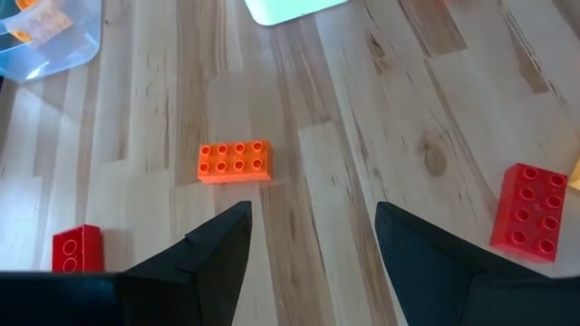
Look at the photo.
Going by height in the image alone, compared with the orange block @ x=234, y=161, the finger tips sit lower.
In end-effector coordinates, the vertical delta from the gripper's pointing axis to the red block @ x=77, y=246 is 99 mm down.
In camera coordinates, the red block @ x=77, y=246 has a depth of 255 mm.
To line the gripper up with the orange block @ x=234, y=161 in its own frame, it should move 61 mm to the left and 29 mm down.
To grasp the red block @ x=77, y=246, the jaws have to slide left.
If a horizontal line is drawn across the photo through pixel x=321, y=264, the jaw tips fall above it.
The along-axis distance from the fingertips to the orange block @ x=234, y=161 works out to 146 mm.
